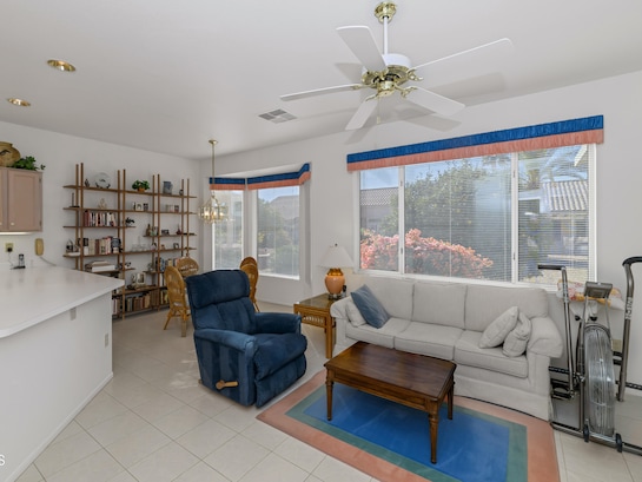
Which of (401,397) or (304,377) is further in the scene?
(304,377)

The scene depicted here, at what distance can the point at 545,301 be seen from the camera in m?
3.16

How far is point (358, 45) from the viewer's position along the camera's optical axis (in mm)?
1611

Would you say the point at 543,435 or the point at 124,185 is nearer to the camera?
the point at 543,435

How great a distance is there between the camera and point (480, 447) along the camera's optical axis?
225 centimetres

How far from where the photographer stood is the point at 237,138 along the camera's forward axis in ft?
15.7

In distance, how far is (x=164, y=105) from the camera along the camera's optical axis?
3.46 m

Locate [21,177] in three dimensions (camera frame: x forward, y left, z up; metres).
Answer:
(3.96, 3.96, 0.84)

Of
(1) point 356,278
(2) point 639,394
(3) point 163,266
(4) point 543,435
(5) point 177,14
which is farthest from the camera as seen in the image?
(3) point 163,266

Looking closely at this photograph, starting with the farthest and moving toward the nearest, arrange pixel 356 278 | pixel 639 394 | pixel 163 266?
pixel 163 266
pixel 356 278
pixel 639 394

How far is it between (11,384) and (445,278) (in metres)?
4.00

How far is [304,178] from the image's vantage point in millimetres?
4989

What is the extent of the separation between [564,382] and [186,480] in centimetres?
322

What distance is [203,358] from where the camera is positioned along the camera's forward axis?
280 centimetres

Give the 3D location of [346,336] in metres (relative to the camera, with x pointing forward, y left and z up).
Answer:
(3.51, -0.27, -1.05)

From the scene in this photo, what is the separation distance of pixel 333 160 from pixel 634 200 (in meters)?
3.20

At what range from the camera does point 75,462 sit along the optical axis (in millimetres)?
1940

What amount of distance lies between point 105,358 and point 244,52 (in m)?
3.04

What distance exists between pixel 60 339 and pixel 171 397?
102 cm

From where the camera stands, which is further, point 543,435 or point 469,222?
point 469,222

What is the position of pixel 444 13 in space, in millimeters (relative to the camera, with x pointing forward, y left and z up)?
(2074, -778, 1444)

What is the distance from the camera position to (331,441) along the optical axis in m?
2.25

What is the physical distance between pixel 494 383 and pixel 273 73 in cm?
327
